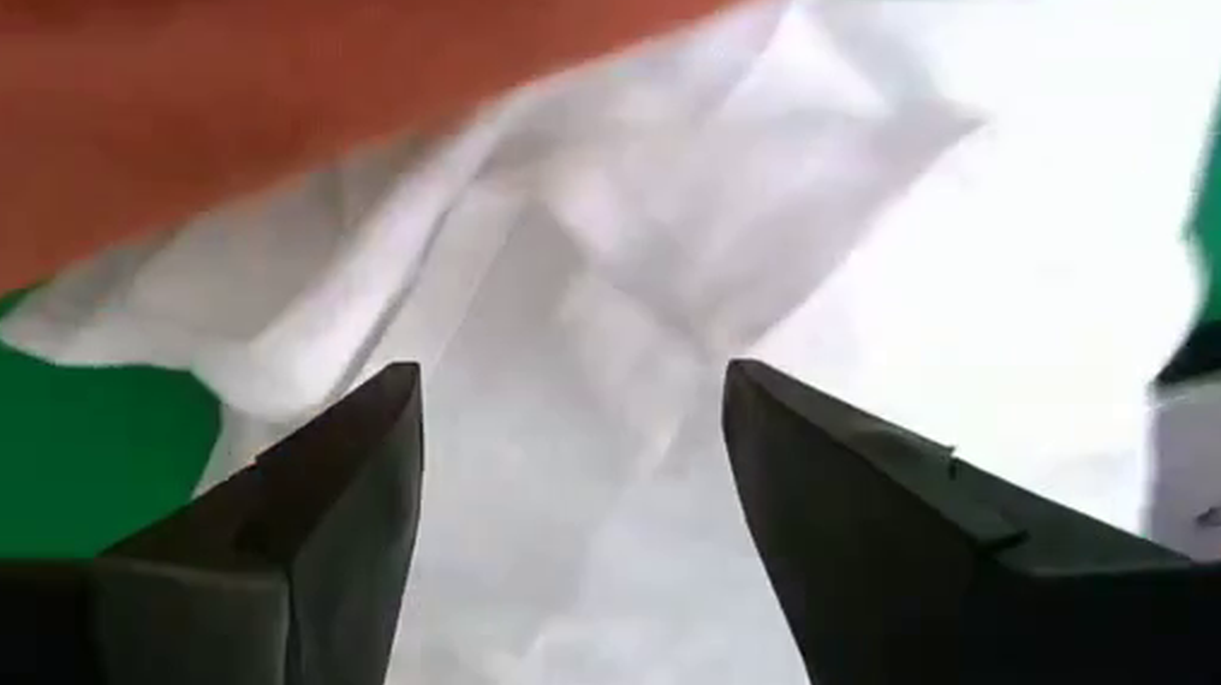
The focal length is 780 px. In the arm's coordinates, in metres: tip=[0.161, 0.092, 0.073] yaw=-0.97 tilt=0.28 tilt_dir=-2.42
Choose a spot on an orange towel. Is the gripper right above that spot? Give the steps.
Orange towel: pixel (147, 10)
Spot straight below the gripper: (560, 246)
Offset right in the image ≈ -0.057 m
Offset up in the image ≈ 0.046 m
Image right, in the arm's axes = (cos(yaw), sin(yaw)) = (cos(-0.97), sin(-0.97)) = (0.565, -0.825)
Image up, in the arm's axes = (-sin(yaw), cos(yaw)) = (0.825, 0.565)
Move = offset right × image right + offset up × image up = -0.057 × (0.565, -0.825) + 0.046 × (0.825, 0.565) = (0.006, 0.073) m
Goal = tip + move = (0.161, 0.092) + (0.006, 0.073) = (0.167, 0.165) m
Distance to move = √(0.006² + 0.073²) = 0.073 m
Lined up (within 0.02 m)? 0.073 ≥ 0.02, so no
